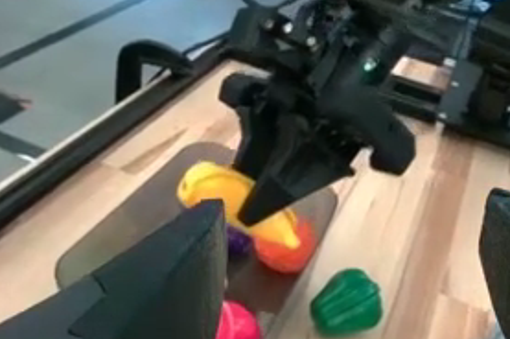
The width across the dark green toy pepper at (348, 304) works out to 5.3 centimeters.
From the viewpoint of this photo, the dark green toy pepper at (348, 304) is 44.7 centimeters away.
